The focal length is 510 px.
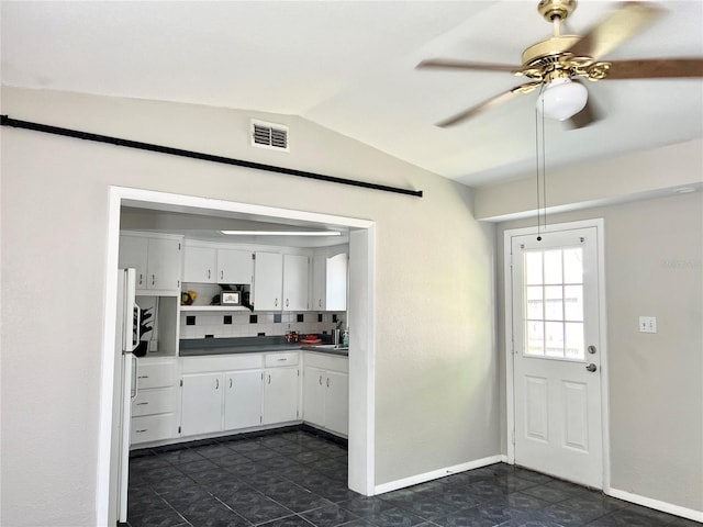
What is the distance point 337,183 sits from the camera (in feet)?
12.6

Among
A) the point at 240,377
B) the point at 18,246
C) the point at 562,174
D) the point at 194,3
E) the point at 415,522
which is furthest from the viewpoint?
the point at 240,377

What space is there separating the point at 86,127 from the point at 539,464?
4.26 m

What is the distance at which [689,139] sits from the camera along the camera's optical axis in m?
3.33

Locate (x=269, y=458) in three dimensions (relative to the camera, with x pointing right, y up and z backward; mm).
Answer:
(-757, -1803, -4758)

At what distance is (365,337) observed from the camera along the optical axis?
398 cm

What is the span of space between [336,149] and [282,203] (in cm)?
66

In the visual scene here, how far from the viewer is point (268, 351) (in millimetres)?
5742

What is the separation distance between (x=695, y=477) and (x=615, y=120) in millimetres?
2436

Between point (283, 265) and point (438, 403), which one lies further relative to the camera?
point (283, 265)

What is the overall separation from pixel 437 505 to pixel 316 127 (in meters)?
2.86

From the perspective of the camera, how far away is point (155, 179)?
3031 mm

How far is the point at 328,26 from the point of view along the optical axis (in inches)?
92.8

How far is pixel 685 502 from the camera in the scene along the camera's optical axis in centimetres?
350

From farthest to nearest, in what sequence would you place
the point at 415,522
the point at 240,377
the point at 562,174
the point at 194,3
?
the point at 240,377 > the point at 562,174 > the point at 415,522 > the point at 194,3

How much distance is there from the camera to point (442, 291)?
4.42 metres

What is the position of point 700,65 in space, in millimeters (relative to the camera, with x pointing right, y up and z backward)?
(1488, 846, -2195)

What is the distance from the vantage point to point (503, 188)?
455 centimetres

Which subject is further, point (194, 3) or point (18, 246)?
point (18, 246)

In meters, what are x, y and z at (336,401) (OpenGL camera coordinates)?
(-0.16, -1.44, -5.39)

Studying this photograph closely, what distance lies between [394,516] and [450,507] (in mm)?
445

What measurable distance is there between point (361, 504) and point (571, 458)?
1.78 meters

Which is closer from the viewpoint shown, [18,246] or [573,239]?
[18,246]
